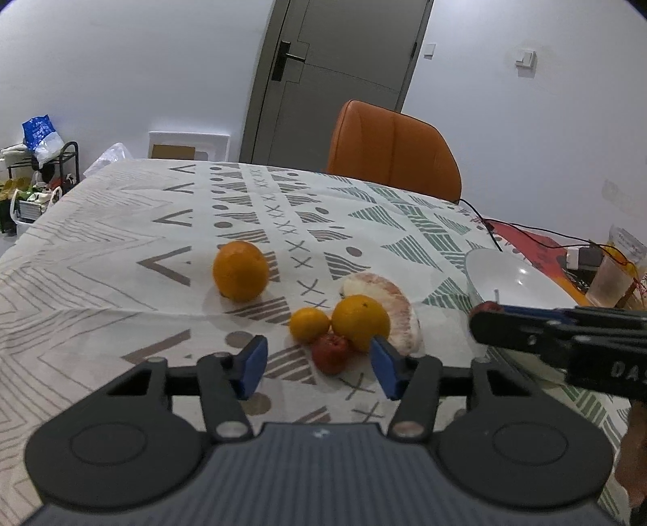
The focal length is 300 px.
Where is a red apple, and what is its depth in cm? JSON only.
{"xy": [330, 353], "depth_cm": 17.0}
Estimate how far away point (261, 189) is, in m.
0.39
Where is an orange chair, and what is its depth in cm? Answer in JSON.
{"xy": [394, 149], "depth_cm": 81.7}
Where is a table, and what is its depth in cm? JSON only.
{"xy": [121, 251], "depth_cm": 20.8}
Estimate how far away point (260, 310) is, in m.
0.21
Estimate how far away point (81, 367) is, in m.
0.12
